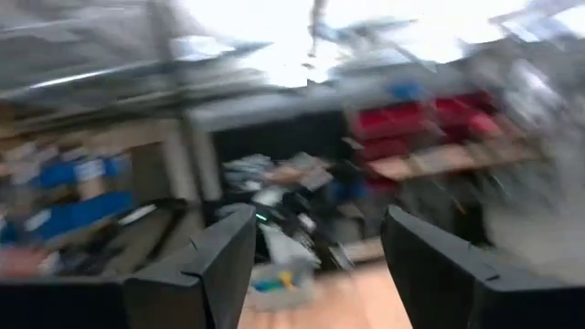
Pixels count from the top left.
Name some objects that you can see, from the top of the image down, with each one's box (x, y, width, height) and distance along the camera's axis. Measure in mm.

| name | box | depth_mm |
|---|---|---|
| blue storage bin | [387, 82, 34, 19] | 4582 |
| red storage bin | [437, 100, 41, 27] | 4408 |
| red storage bin | [354, 103, 69, 38] | 4581 |
| red storage bin | [359, 139, 51, 22] | 4605 |
| blue storage bin | [101, 158, 21, 19] | 4037 |
| blue storage bin | [71, 158, 47, 25] | 3976 |
| blue storage bin | [39, 161, 38, 28] | 3250 |
| blue storage bin | [100, 192, 33, 24] | 3896 |
| blue storage bin | [88, 194, 24, 26] | 3711 |
| blue storage bin | [69, 200, 31, 28] | 3504 |
| blue storage bin | [51, 205, 20, 25] | 3276 |
| blue storage bin | [30, 207, 40, 33] | 3214 |
| blue storage bin | [0, 222, 18, 23] | 2804 |
| wooden table | [239, 263, 173, 66] | 836 |

